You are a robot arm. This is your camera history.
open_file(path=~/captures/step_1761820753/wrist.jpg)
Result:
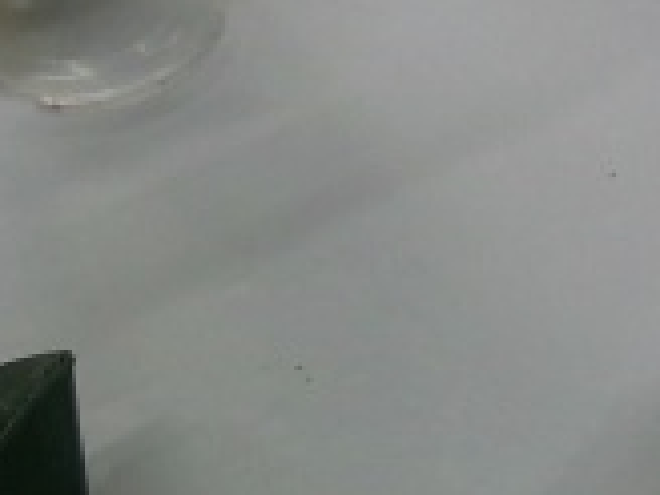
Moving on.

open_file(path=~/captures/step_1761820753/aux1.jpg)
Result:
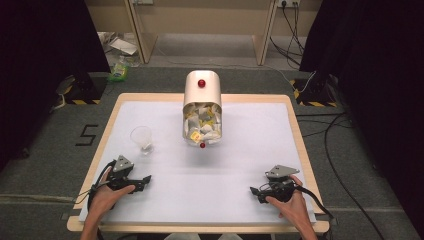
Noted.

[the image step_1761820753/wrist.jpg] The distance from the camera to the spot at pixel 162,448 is 114 mm.
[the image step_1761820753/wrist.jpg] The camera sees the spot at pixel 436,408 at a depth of 115 mm.
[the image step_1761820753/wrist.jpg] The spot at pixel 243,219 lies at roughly 134 mm from the camera.
